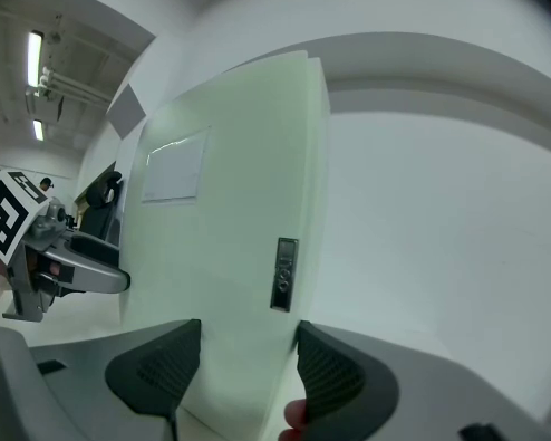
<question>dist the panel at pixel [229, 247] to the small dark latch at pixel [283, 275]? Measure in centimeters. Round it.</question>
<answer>3 cm</answer>
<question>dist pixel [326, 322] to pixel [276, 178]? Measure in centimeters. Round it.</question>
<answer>42 cm</answer>
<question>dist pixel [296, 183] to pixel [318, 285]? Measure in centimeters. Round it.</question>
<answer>38 cm</answer>
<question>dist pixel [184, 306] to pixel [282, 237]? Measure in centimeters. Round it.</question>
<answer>8 cm</answer>
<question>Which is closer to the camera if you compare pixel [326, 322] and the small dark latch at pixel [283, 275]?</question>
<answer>The small dark latch at pixel [283, 275]</answer>
